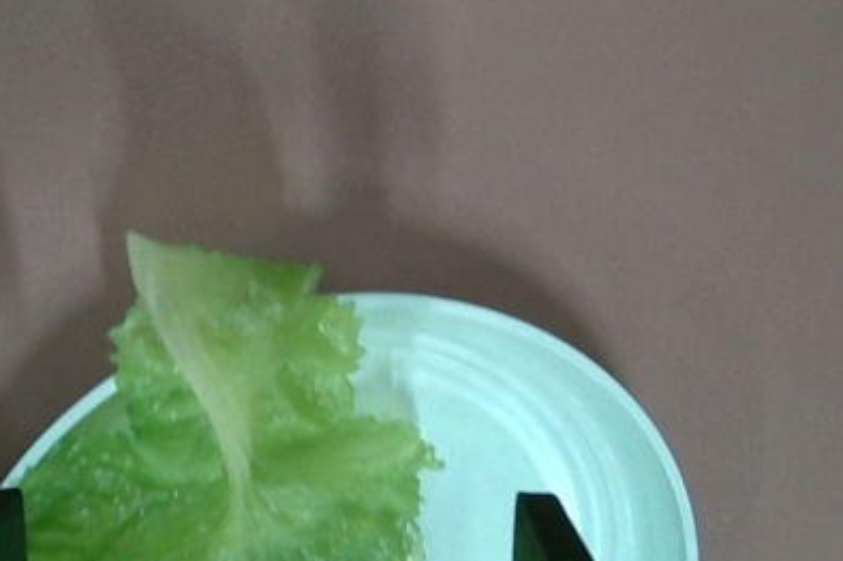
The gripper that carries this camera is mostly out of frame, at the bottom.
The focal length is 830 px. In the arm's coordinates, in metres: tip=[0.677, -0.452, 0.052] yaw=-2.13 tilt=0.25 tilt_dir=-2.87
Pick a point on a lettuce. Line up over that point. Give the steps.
Lettuce: pixel (232, 540)
Where the gripper would land: (255, 473)
Gap right in the image ≈ -0.007 m
Gap up in the image ≈ -0.016 m
Image right, in the arm's axes = (cos(yaw), sin(yaw)) = (cos(-2.13), sin(-2.13)) = (-0.531, -0.848)
Image up, in the arm's axes = (-sin(yaw), cos(yaw)) = (0.848, -0.531)
Move = gap right · image right + gap up · image up = -0.007 · (-0.531, -0.848) + (-0.016) · (0.848, -0.531) = (-0.010, 0.014) m
Goal = tip + move = (0.677, -0.452) + (-0.010, 0.014) = (0.667, -0.438) m
Length of the move = √((-0.010)² + 0.014²) = 0.017 m
Already lined up (within 0.02 m)? 0.017 < 0.02, so yes
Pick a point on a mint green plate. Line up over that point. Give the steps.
Mint green plate: pixel (550, 433)
Where the gripper would land: (255, 473)
Gap right in the image ≈ 0.085 m
Gap up in the image ≈ -0.013 m (measured parallel to the ground, though from here the point appears above the landing spot)
Image right, in the arm's axes = (cos(yaw), sin(yaw)) = (cos(-2.13), sin(-2.13)) = (-0.531, -0.848)
Image up, in the arm's axes = (-sin(yaw), cos(yaw)) = (0.848, -0.531)
Move = gap right · image right + gap up · image up = 0.085 · (-0.531, -0.848) + (-0.013) · (0.848, -0.531) = (-0.056, -0.065) m
Goal = tip + move = (0.677, -0.452) + (-0.056, -0.065) = (0.621, -0.517) m
Length of the move = √((-0.056)² + (-0.065)²) = 0.086 m
Already lined up (within 0.02 m)? 0.086 ≥ 0.02, so no
